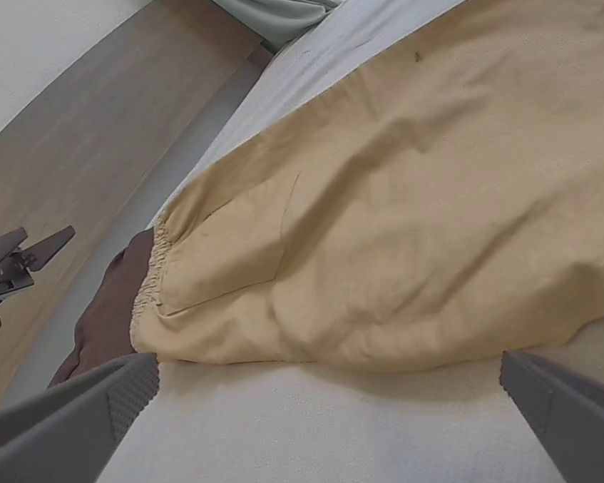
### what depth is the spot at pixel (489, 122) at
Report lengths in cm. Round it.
18 centimetres

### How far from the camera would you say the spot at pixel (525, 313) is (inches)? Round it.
4 inches

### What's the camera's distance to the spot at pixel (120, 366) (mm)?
88 millimetres

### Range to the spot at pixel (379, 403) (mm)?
153 millimetres

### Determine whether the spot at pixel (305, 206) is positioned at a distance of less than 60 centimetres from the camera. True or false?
true

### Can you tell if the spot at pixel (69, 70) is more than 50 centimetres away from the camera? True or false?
true

